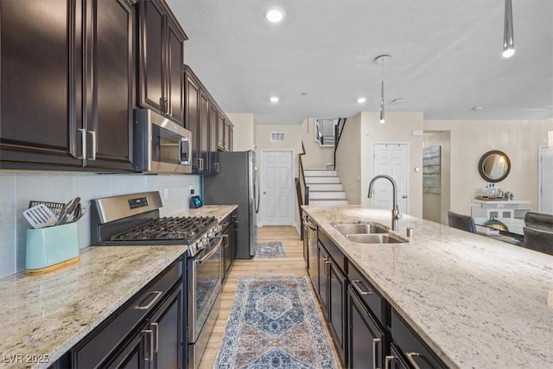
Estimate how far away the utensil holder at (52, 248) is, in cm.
109.4
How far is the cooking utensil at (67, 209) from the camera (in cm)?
120.7
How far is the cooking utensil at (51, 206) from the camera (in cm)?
120.2
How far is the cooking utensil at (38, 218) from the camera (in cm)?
110.9
